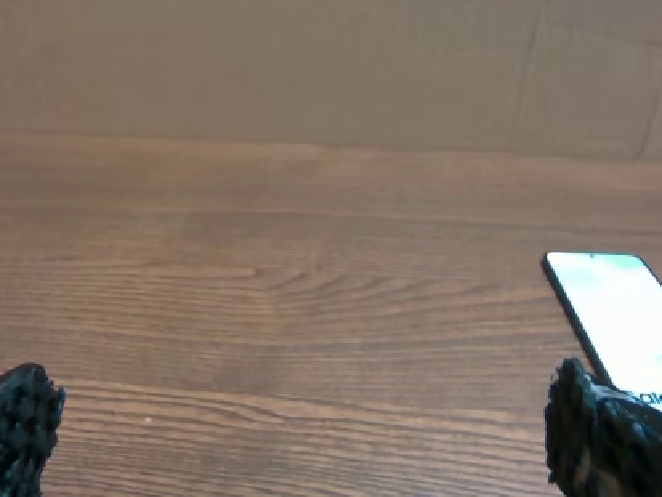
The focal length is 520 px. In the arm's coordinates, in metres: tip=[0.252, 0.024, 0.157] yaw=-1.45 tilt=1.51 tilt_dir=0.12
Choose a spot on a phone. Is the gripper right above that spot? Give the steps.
Phone: at (648, 337)
Where the gripper would land: below the image
Error right in the image ≈ 0.224 m
Error up in the image ≈ 0.183 m
Image right, in the arm's axes = (cos(yaw), sin(yaw)) = (cos(-1.45), sin(-1.45)) = (0.121, -0.993)
Image up, in the arm's axes = (-sin(yaw), cos(yaw)) = (0.993, 0.121)
Move = error right · image right + error up · image up = 0.224 · (0.121, -0.993) + 0.183 · (0.993, 0.121) = (0.209, -0.200) m
Goal = tip + move = (0.252, 0.024) + (0.209, -0.200) = (0.461, -0.176) m
Length of the move = √(0.209² + (-0.200)²) = 0.289 m
Lined up (within 0.02 m)? 0.289 ≥ 0.02, so no
